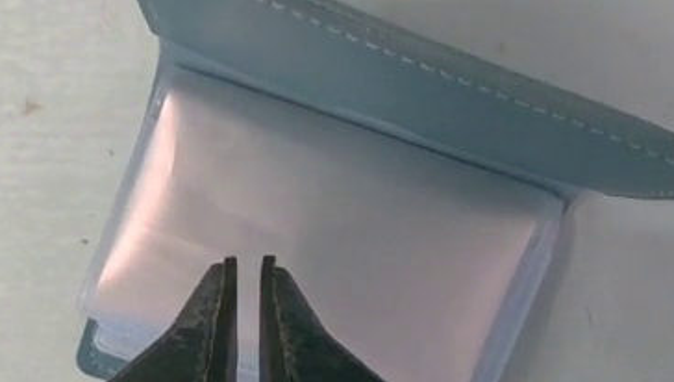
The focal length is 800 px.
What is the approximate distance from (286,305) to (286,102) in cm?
7.2

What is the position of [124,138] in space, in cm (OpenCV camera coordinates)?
(-5.3, -1.3, 19.5)

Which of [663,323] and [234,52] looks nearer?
[234,52]

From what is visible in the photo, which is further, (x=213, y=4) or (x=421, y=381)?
(x=421, y=381)

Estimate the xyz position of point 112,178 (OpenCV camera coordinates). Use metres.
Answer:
(-0.057, -0.003, 0.196)

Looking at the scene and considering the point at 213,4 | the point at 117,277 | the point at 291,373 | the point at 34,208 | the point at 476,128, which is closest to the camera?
the point at 291,373

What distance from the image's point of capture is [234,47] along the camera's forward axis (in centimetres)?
15.3

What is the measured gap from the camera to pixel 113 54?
0.19m

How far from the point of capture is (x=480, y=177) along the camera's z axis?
186mm

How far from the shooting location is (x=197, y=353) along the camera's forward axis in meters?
0.10

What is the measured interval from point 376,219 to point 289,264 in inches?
0.87

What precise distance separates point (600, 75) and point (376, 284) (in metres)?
0.07

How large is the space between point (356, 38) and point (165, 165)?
0.228ft

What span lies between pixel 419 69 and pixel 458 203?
0.07 meters

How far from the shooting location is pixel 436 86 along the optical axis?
0.13 meters

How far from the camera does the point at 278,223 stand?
0.591ft

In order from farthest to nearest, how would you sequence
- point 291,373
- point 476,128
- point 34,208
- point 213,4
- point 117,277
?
1. point 34,208
2. point 117,277
3. point 476,128
4. point 213,4
5. point 291,373

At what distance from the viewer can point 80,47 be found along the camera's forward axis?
19.0 centimetres

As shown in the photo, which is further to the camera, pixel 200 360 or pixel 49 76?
pixel 49 76

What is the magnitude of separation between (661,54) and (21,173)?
15.8cm

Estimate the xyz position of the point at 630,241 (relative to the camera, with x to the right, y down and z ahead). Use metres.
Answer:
(0.071, 0.012, 0.202)

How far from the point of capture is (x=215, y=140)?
0.18 meters

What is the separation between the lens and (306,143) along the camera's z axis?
18.0 centimetres
